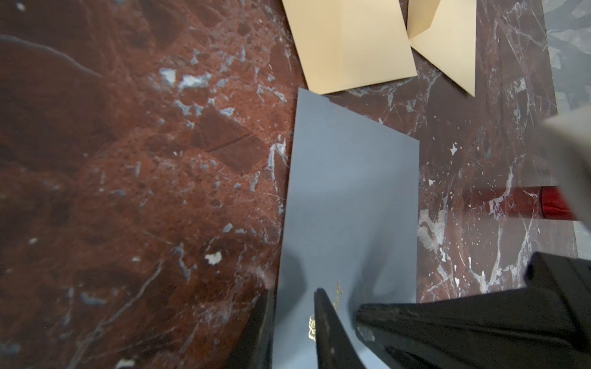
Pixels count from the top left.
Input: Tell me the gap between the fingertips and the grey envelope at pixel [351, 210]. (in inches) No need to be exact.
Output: Roughly 2 in.
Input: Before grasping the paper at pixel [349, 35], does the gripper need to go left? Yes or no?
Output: No.
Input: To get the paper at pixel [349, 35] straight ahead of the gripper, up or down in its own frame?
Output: Up.
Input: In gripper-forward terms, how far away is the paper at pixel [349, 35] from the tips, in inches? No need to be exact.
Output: Roughly 4 in.
